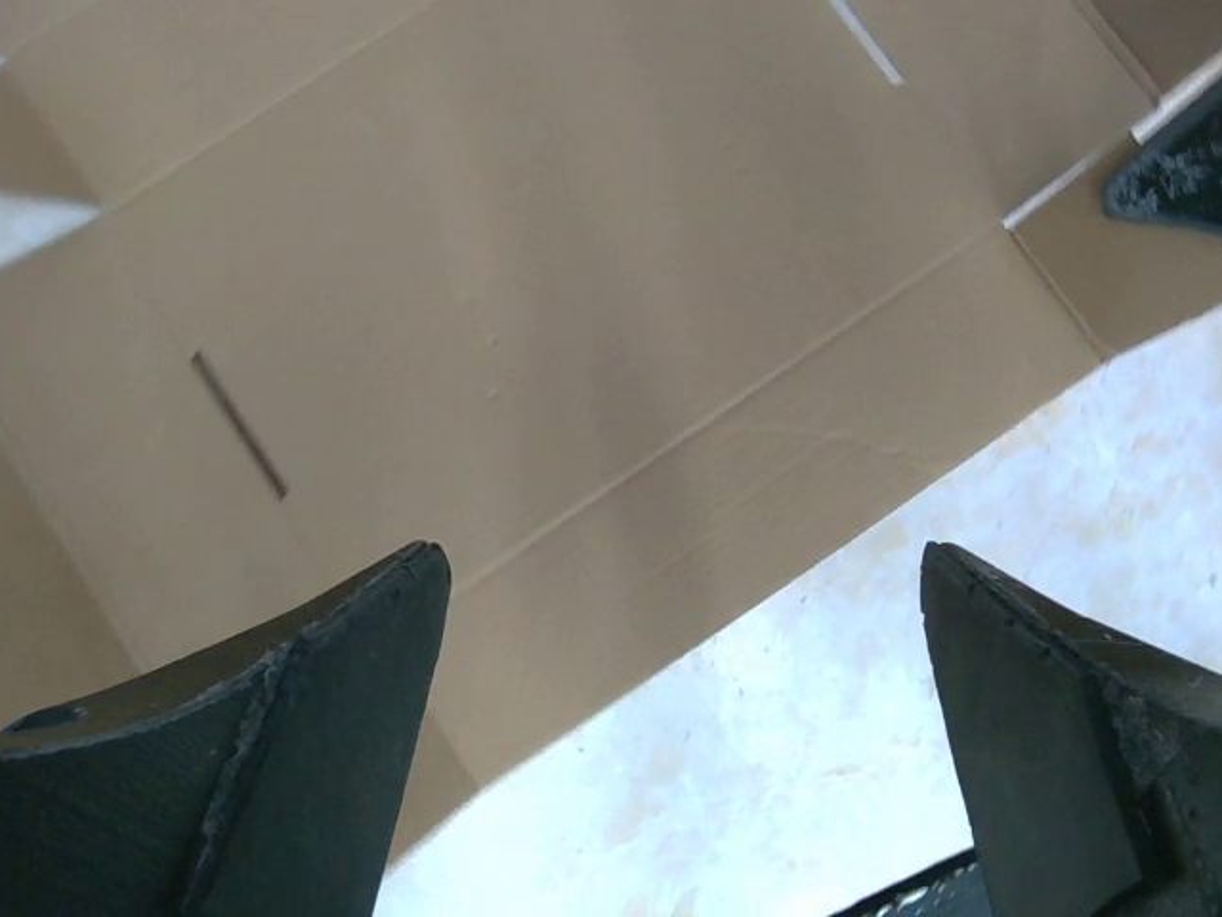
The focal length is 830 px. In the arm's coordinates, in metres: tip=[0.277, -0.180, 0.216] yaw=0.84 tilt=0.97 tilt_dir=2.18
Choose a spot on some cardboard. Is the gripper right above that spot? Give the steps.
Cardboard: at (592, 277)
Going straight down, the gripper lands at: (557, 540)
Error right in the image ≈ 0.011 m
Error up in the image ≈ 0.089 m
Image right, in the arm's axes = (cos(yaw), sin(yaw)) = (cos(0.84), sin(0.84)) = (0.667, 0.745)
Image up, in the arm's axes = (-sin(yaw), cos(yaw)) = (-0.745, 0.667)
Move = error right · image right + error up · image up = 0.011 · (0.667, 0.745) + 0.089 · (-0.745, 0.667) = (-0.059, 0.068) m
Target = tip + move = (0.277, -0.180) + (-0.059, 0.068) = (0.218, -0.112) m
Length of the move = √((-0.059)² + 0.068²) = 0.090 m
Lined up (within 0.02 m)? 0.090 ≥ 0.02, so no
